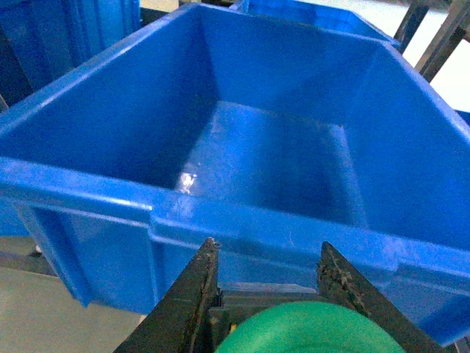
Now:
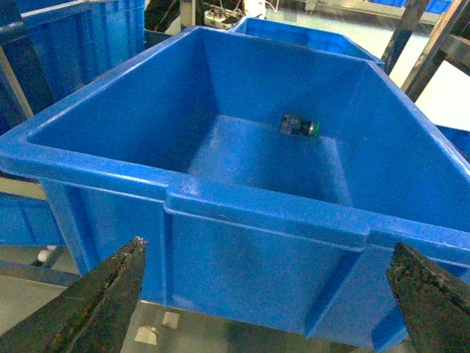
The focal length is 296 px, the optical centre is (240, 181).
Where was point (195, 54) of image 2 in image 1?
[193, 35]
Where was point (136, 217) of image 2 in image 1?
[120, 237]
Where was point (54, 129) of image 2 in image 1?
[21, 133]
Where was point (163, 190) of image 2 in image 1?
[147, 214]
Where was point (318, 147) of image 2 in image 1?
[325, 136]
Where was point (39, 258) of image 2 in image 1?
[37, 249]
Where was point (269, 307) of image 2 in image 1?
hidden
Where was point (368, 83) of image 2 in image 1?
[382, 66]
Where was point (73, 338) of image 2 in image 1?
on the gripper
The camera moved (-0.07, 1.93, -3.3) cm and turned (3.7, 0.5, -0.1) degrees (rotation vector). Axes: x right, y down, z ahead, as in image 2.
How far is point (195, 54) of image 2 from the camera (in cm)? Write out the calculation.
Match in image 1: (193, 35)
Lens distortion: small
With the camera's turn undone = (193, 35) rotated by (-3.7, -0.5, 0.1) degrees = (192, 58)
Shift in y = 58 − 54 = 4 px, too small to triangulate
Depth by eye ≈ 55.3 cm
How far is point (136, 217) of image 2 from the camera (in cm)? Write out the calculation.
Match in image 1: (120, 237)
Lens distortion: small
With the camera's turn undone = (120, 237) rotated by (-3.7, -0.5, 0.1) degrees = (115, 257)
Shift in y = 257 − 217 = 40 px
Pixels from centre = 257 − 181 = 76 px
Depth = (focal length × move down − pixels from centre × move ahead) ÷ shift = (296 × 1.93 − 76 × (-3.3)) ÷ 40 = (571.28 − (-250.8)) ÷ 40 = 822.08 ÷ 40 = 20.6 cm
